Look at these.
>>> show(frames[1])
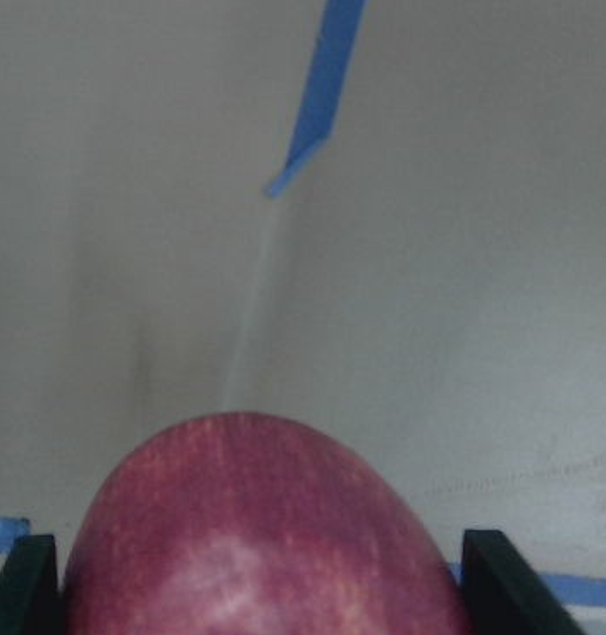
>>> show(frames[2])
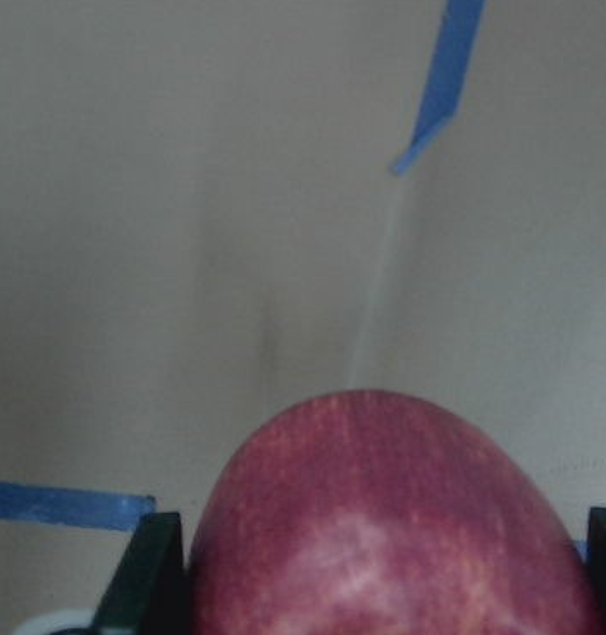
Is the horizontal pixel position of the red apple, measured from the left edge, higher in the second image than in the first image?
Yes

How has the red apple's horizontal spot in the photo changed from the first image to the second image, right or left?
Right

